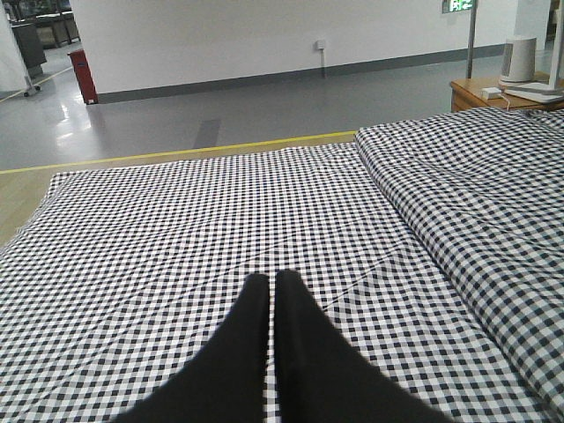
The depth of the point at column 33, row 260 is 982 millimetres.
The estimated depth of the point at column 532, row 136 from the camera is 1099 millimetres.
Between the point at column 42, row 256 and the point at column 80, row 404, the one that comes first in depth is the point at column 80, row 404.
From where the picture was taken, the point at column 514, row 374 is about 588 millimetres away.
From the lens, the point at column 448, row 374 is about 604 millimetres away.
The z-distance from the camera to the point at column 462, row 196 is 897 millimetres.
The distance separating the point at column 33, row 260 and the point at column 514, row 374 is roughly 948 millimetres.
